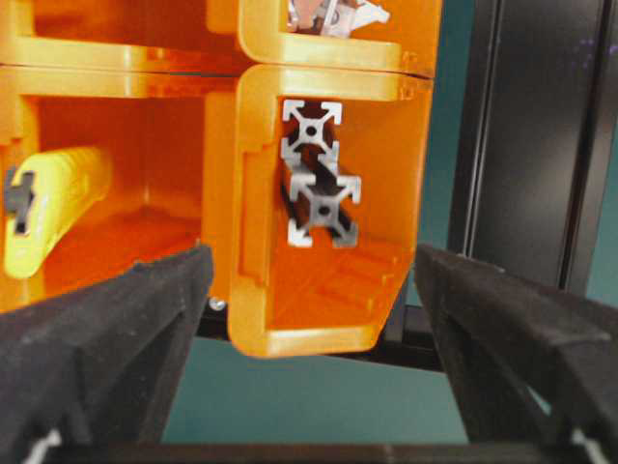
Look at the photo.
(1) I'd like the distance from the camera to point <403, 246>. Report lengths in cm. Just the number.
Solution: 37.1
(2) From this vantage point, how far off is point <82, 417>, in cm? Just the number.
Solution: 8.8
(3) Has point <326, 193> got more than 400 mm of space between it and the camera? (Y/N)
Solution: N.
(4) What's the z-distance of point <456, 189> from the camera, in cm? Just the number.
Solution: 36.4
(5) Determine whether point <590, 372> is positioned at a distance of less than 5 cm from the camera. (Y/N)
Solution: N.
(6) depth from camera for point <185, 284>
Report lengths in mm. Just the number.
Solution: 134
